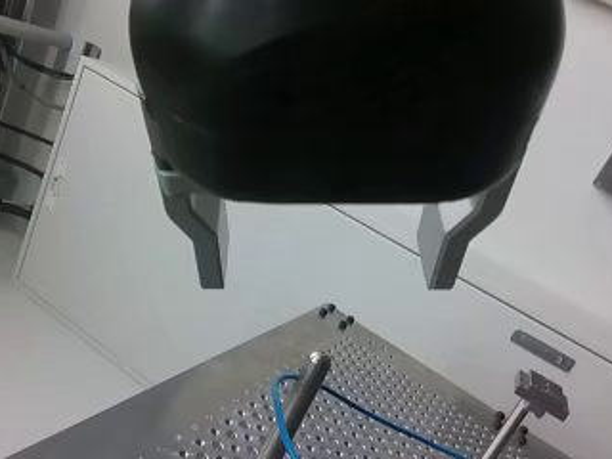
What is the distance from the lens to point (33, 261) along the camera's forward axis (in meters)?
1.663

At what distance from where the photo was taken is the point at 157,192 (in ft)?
4.767

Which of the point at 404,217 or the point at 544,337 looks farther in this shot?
the point at 404,217

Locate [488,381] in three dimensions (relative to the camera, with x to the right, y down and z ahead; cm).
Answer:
(35.7, 29.8, 114.8)

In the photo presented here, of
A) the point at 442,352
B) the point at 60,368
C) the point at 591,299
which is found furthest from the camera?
the point at 60,368

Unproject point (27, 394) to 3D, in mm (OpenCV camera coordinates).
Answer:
(-642, 382, 1313)

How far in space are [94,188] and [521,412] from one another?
1.288 meters

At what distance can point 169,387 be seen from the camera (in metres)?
0.460

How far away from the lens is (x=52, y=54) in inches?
72.90

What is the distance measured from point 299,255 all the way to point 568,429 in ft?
2.062

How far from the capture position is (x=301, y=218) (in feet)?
4.226

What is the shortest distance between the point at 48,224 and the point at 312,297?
83.1cm

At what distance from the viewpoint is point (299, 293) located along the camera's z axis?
130.7 centimetres

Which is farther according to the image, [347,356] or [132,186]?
[132,186]

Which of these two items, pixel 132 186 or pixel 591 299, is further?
pixel 132 186

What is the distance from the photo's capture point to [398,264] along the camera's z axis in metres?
1.203

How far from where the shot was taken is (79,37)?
1.826m

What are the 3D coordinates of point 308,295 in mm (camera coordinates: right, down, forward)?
(6, 148, 1296)

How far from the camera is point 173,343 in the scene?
1.473 meters

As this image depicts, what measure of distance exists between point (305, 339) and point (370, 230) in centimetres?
60.0

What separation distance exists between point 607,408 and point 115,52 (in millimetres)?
1601

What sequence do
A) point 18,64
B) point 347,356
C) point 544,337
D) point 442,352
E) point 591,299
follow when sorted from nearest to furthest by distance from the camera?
point 347,356, point 544,337, point 442,352, point 591,299, point 18,64

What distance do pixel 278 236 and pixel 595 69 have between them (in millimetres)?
771
